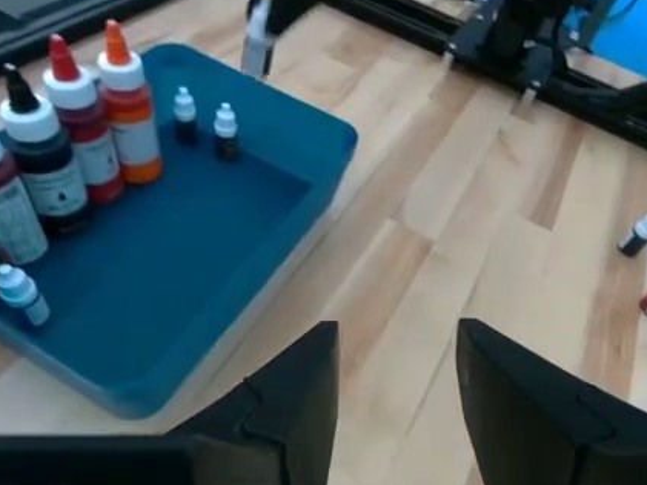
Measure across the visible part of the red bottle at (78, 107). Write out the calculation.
Actual size ≈ 11.4 cm
Edge pixels: (50, 39), (116, 198)
Size in pixels = √((116 − 50)² + (198 − 39)²) = 172 px
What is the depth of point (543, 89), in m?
0.589
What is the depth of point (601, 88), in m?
0.609
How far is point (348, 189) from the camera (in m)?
0.437
